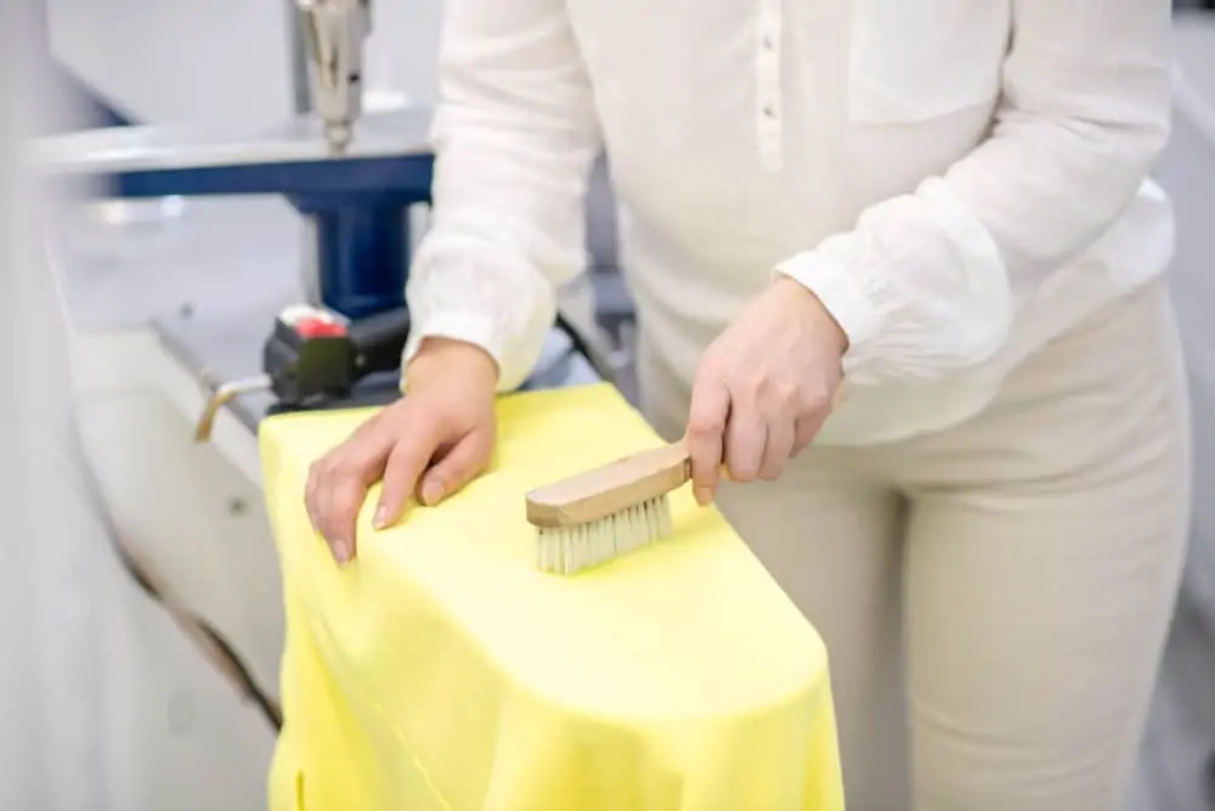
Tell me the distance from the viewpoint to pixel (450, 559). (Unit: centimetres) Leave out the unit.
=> 119
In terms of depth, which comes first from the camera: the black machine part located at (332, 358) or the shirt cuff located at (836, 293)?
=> shirt cuff
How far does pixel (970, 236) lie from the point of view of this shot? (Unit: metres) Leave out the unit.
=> 1.25
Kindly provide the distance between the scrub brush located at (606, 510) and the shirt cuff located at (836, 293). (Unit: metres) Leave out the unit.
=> 0.20
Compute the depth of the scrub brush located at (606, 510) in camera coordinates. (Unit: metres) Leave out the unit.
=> 1.16
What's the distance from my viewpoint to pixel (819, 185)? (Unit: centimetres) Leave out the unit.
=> 132
